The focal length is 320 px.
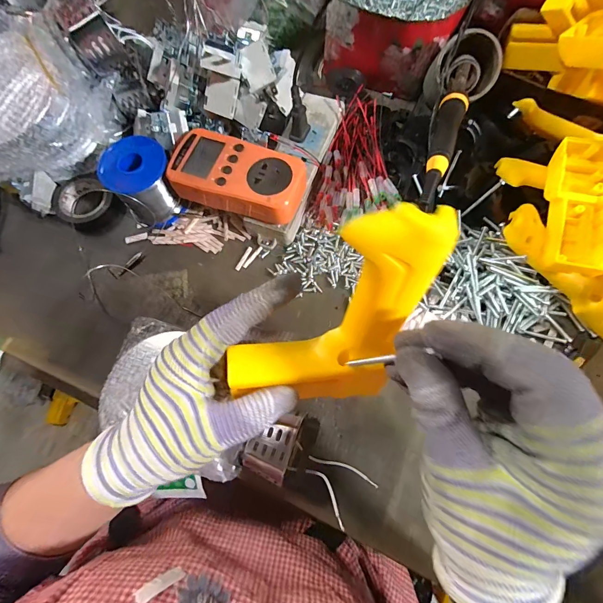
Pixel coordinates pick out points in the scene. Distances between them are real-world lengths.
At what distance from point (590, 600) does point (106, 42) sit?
63.5 centimetres

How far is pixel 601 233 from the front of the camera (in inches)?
10.91

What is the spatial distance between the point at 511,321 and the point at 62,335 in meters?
0.443

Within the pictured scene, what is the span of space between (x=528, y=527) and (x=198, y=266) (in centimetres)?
32.4

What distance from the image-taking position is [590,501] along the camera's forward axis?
0.361 feet

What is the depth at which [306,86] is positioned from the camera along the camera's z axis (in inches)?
16.62

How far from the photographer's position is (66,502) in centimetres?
21.6

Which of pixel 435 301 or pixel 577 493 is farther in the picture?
pixel 435 301

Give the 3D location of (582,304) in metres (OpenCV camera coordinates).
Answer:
(0.265, 0.003, 0.302)

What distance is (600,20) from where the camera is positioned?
30.6 cm

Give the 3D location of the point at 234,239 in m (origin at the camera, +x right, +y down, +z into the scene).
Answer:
(-0.074, -0.069, 0.356)

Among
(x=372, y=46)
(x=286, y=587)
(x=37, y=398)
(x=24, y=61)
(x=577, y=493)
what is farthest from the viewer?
(x=37, y=398)

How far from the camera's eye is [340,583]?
0.255 m

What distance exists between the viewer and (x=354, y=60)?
39.2 centimetres

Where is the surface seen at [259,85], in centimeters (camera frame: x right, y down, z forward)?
(-4.2, -21.4, 31.9)

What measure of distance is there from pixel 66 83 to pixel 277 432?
36.5 centimetres

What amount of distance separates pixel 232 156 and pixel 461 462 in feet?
0.991

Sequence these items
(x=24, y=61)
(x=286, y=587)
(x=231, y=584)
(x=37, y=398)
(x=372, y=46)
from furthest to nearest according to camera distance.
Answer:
(x=37, y=398) → (x=372, y=46) → (x=24, y=61) → (x=286, y=587) → (x=231, y=584)

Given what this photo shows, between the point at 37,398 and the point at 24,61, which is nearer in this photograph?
the point at 24,61

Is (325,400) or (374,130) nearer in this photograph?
(325,400)

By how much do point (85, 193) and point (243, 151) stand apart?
0.668 feet

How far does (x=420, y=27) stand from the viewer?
0.341 metres

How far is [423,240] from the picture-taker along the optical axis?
125 mm
